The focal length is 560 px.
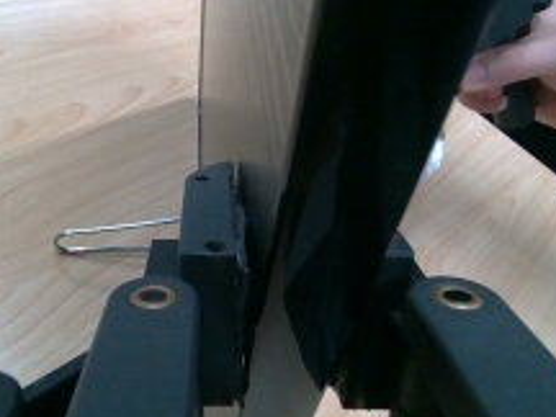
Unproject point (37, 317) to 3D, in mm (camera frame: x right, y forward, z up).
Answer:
(-106, 235, -48)

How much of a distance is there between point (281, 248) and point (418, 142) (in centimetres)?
2.1

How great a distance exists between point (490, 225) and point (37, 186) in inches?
13.09

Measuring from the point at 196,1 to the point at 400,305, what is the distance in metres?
0.464

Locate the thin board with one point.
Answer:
[274, 88]

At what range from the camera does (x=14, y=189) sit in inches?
10.73

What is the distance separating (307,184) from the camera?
64 millimetres

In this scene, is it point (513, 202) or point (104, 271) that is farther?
point (513, 202)

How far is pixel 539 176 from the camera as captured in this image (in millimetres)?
542

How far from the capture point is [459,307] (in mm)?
76

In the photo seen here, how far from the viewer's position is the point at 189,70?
41.2 cm

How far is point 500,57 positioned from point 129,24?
26.3cm

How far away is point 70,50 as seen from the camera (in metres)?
0.367

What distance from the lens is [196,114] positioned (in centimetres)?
38.1

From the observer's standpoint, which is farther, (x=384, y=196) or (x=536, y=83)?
(x=536, y=83)

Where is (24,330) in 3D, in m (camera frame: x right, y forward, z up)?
(-0.109, 0.228, -0.052)

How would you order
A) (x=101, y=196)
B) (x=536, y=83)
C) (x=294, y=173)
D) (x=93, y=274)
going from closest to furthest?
1. (x=294, y=173)
2. (x=93, y=274)
3. (x=101, y=196)
4. (x=536, y=83)

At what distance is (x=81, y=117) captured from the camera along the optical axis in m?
0.330
